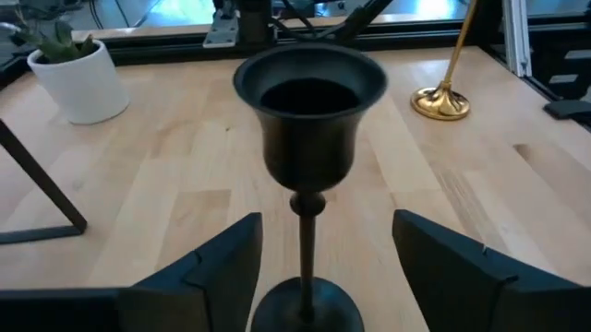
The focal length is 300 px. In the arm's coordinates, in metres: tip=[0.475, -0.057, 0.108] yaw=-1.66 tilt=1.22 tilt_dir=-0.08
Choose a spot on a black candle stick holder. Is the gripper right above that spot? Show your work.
Black candle stick holder: at (310, 84)
Going straight down, the gripper lands at: (325, 221)
Offset right in the image: about -0.005 m
Offset up in the image: about 0.002 m
Image right, in the arm's axes = (cos(yaw), sin(yaw)) = (cos(-1.66), sin(-1.66)) = (-0.089, -0.996)
Image up, in the arm's axes = (-sin(yaw), cos(yaw)) = (0.996, -0.089)
Move = offset right * image right + offset up * image up = -0.005 * (-0.089, -0.996) + 0.002 * (0.996, -0.089) = (0.002, 0.005) m
New position = tip + move = (0.475, -0.057) + (0.002, 0.005) = (0.477, -0.052) m
Distance to move = sqrt(0.002^2 + 0.005^2) = 0.005 m
Lined up (within 0.02 m)? 0.005 < 0.02, so yes
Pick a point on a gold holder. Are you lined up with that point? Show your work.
Gold holder: at (436, 101)
Going straight down, the gripper lands at: (325, 221)
Offset right in the image: about 0.149 m
Offset up in the image: about 0.246 m
Image right, in the arm's axes = (cos(yaw), sin(yaw)) = (cos(-1.66), sin(-1.66)) = (-0.089, -0.996)
Image up, in the arm's axes = (-sin(yaw), cos(yaw)) = (0.996, -0.089)
Move = offset right * image right + offset up * image up = 0.149 * (-0.089, -0.996) + 0.246 * (0.996, -0.089) = (0.232, -0.170) m
New position = tip + move = (0.475, -0.057) + (0.232, -0.170) = (0.707, -0.227) m
Distance to move = sqrt(0.232^2 + (-0.170)^2) = 0.288 m
Lined up (within 0.02 m)? 0.288 >= 0.02, so no
